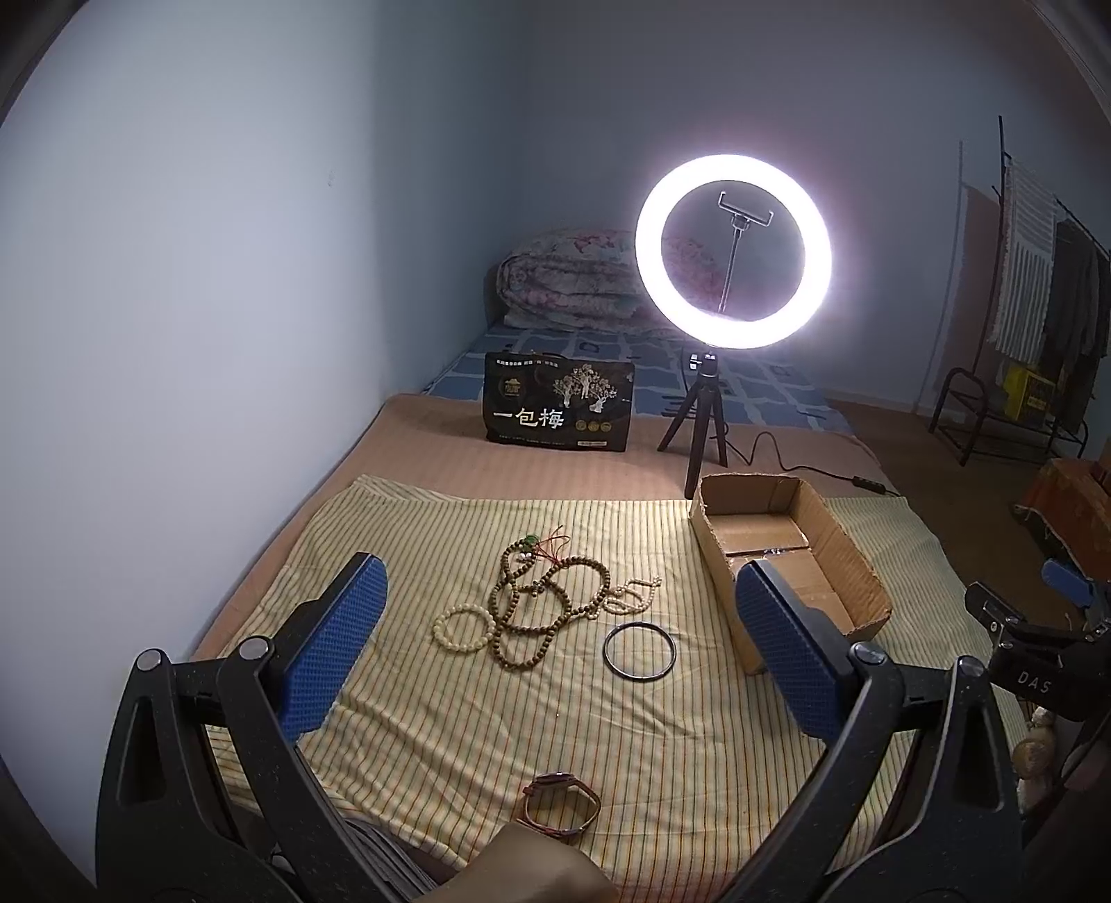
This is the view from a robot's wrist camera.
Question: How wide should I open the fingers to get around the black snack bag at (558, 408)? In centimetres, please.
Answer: Roughly 14.7cm.

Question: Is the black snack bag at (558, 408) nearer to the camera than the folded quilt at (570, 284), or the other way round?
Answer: The black snack bag.

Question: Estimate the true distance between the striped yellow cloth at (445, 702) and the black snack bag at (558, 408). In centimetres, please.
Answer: Roughly 45.7cm.

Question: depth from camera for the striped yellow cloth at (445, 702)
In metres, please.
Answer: Roughly 0.312m.

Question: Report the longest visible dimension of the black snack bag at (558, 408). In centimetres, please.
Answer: Roughly 23.4cm.

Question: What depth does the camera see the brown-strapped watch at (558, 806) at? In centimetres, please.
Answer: Roughly 23.5cm.

